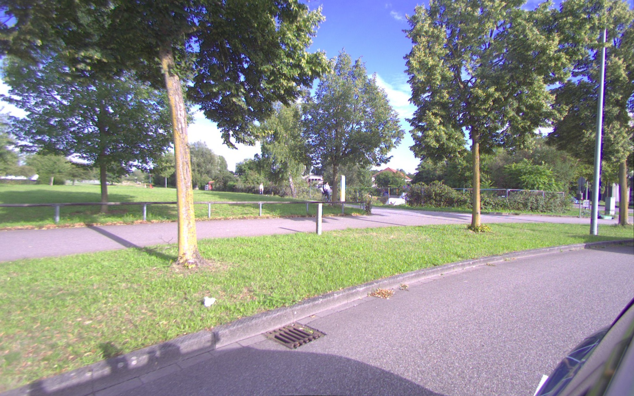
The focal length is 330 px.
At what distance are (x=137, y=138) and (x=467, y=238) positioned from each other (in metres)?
11.0

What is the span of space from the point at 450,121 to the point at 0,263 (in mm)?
11155

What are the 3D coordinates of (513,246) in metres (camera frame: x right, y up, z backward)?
(5.17, -1.30, -8.44)

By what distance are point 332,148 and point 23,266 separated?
15824mm

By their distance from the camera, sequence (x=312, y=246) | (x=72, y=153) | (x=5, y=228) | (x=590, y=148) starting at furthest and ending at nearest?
(x=590, y=148)
(x=72, y=153)
(x=5, y=228)
(x=312, y=246)

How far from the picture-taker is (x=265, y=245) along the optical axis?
25.4 ft

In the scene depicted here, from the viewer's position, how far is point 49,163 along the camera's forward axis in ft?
198

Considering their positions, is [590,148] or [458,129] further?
[590,148]

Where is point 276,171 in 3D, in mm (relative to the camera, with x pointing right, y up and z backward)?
(-4401, 2611, -39327)

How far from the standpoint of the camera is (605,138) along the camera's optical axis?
13420 millimetres

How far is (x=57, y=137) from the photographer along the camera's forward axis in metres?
10.3

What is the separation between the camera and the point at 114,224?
397 inches

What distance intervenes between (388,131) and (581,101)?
28.4 ft

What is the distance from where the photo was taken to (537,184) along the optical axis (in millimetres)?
30195

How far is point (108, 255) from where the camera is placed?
20.4ft

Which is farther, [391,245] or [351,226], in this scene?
[351,226]

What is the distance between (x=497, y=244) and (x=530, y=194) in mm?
24018

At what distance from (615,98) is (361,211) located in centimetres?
1348

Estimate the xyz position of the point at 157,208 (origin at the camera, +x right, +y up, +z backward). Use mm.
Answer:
(-6704, -586, -14126)

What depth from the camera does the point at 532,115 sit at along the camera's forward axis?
1089cm

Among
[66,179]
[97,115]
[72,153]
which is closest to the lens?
[72,153]

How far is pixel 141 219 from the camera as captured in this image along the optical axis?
10931 millimetres

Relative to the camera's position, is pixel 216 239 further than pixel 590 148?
No
